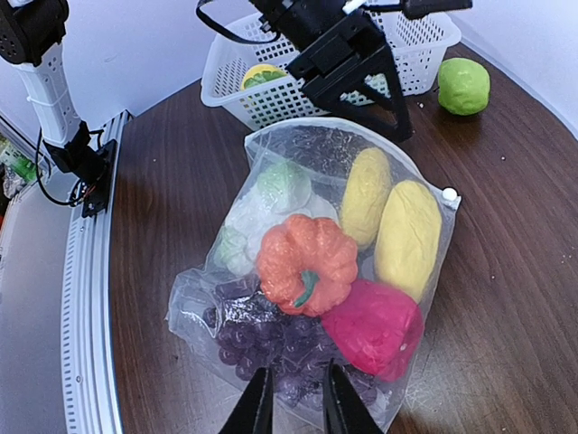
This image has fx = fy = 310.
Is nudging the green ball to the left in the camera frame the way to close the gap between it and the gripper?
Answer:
yes
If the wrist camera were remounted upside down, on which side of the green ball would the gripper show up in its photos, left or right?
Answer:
right
